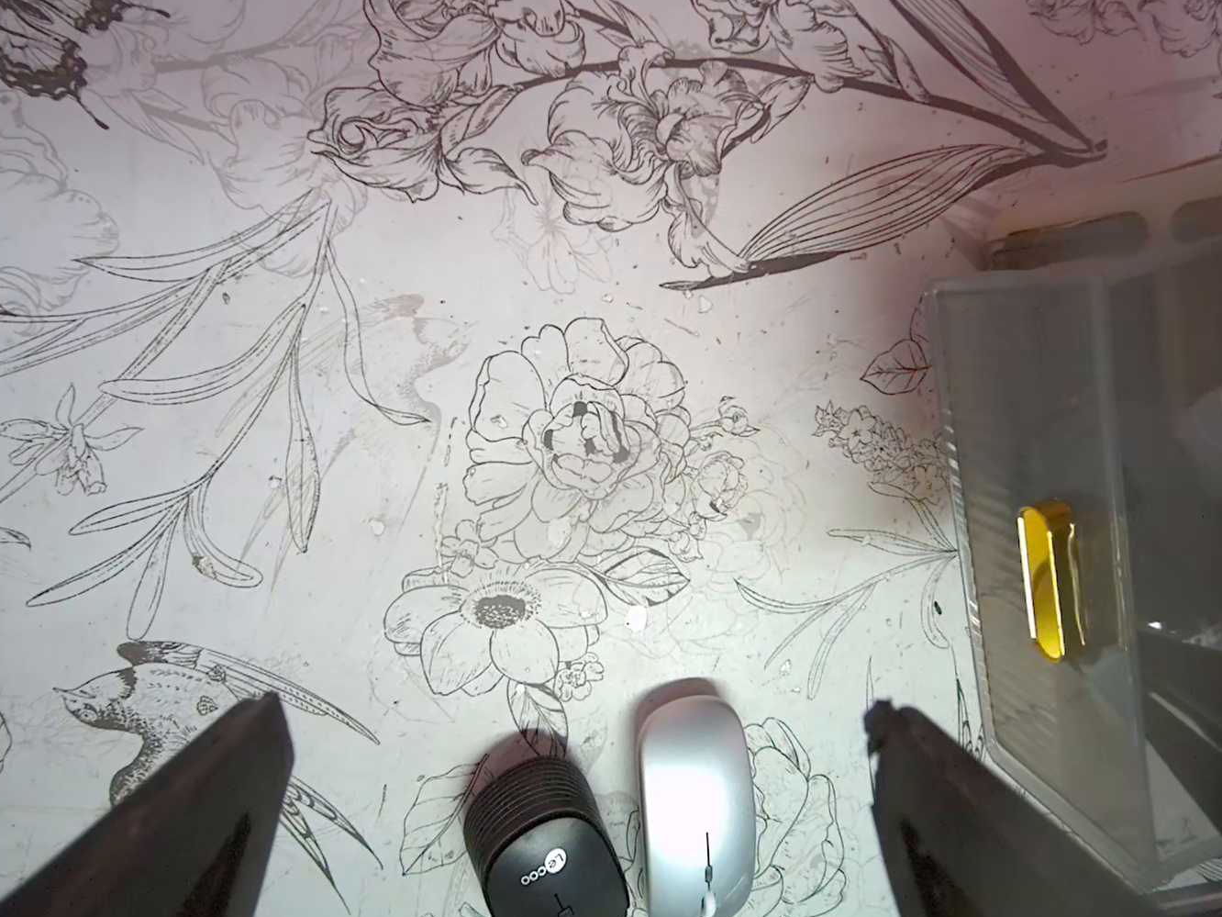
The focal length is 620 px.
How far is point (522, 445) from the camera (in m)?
0.277
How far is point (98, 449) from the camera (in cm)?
23.6
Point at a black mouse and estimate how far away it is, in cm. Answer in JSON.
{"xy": [532, 827], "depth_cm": 26.0}
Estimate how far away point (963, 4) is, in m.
0.316
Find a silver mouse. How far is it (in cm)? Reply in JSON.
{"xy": [697, 793], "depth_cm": 28.5}
